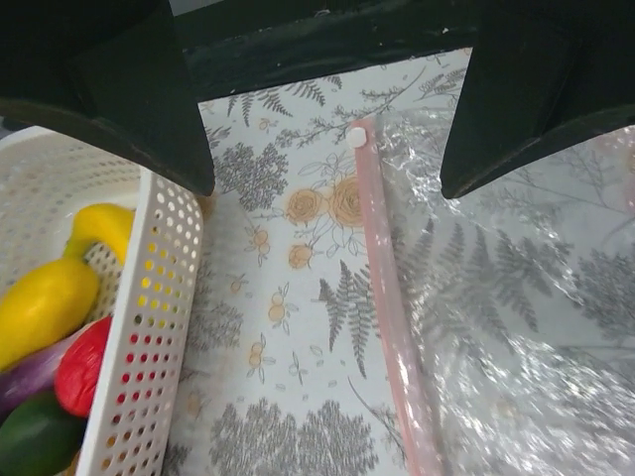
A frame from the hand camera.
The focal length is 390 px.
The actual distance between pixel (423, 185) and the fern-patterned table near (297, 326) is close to 13.0 cm.
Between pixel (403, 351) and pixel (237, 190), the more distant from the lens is pixel (237, 190).
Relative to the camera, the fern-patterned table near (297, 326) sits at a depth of 27.2 cm.
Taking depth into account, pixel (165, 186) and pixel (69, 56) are 20.9 cm apart.
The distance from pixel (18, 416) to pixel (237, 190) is 22.5 cm.
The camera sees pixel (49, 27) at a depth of 6.4 cm.
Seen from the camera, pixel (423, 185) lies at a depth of 26.5 cm.
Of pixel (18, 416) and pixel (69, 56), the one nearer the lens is pixel (69, 56).
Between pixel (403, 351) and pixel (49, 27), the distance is 22.6 cm.
